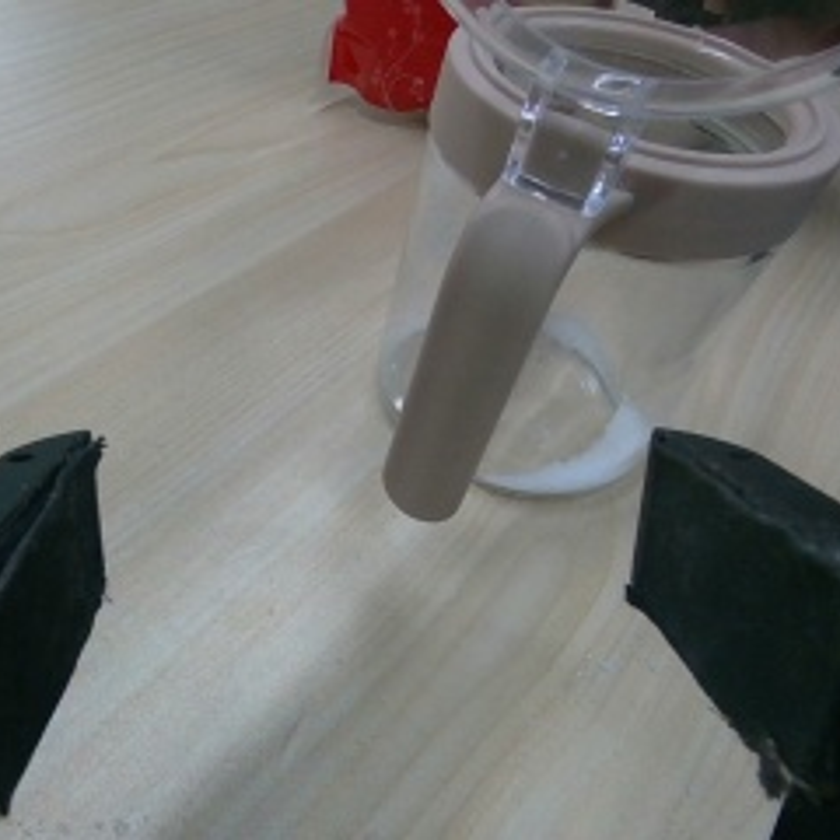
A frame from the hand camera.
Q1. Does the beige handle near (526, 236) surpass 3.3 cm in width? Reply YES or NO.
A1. NO.

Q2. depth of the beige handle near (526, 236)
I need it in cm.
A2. Roughly 12.1 cm.

